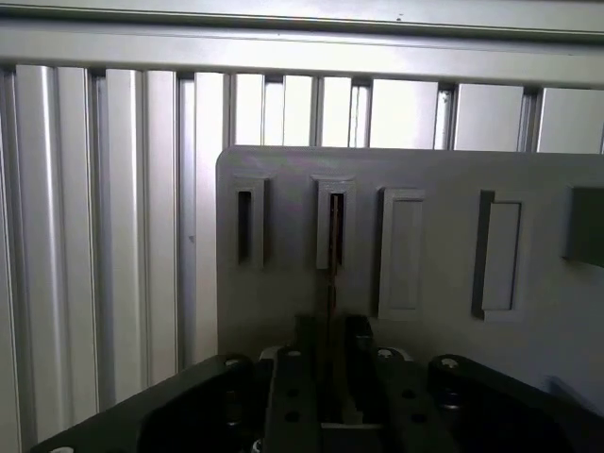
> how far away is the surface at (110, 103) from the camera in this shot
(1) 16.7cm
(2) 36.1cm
1
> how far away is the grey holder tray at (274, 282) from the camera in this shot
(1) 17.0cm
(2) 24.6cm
1
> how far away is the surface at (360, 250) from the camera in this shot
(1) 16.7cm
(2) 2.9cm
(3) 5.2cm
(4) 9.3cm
1
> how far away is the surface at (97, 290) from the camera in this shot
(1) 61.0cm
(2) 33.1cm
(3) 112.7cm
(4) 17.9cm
4
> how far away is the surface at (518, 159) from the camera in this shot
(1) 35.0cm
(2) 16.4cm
2
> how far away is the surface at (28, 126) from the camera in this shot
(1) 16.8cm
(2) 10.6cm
1
